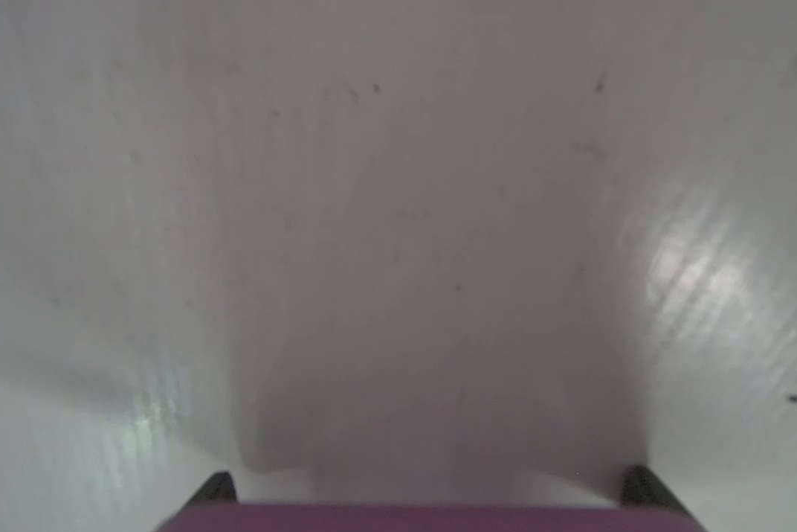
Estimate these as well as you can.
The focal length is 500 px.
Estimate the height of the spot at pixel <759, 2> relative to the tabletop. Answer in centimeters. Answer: Its height is 0.0 cm.
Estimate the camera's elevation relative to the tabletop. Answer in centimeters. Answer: It's 6.6 cm up.
